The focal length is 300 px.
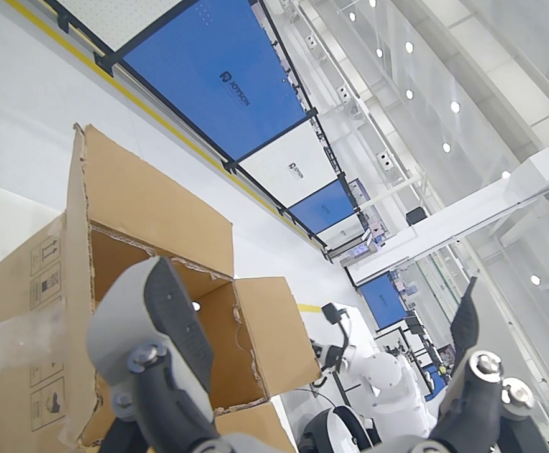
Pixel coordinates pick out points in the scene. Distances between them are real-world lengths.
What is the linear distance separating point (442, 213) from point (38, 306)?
26.216 feet

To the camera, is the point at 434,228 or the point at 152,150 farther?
the point at 434,228

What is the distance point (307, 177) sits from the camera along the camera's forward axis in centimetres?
410.3

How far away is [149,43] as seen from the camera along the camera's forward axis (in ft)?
7.41

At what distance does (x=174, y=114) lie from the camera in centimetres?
280.4

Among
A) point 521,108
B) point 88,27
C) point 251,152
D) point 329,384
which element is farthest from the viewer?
point 521,108

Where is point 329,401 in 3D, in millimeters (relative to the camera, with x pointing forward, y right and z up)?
(2416, 469, -1541)

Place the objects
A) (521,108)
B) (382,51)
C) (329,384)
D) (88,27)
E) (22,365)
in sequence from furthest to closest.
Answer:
1. (382,51)
2. (521,108)
3. (329,384)
4. (88,27)
5. (22,365)

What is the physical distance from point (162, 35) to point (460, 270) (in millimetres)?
8556

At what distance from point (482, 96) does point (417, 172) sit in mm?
2461

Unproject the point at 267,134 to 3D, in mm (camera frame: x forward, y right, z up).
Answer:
(3283, -58, 957)

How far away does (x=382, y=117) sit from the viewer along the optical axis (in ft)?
29.89

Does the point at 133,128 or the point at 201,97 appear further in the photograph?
the point at 201,97

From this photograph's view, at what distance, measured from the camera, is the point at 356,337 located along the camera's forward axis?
2.110 ft

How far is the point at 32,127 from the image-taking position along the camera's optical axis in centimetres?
143.6

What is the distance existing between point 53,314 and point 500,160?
30.647 ft

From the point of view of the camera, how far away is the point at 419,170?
27.559ft

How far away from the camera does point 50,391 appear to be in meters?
0.25

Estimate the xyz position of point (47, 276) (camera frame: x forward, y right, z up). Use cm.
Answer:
(31.5, -22.2, -5.0)

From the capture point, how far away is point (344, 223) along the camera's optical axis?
18.538 feet

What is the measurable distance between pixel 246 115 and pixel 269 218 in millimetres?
1449

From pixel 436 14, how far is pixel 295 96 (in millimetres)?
7702
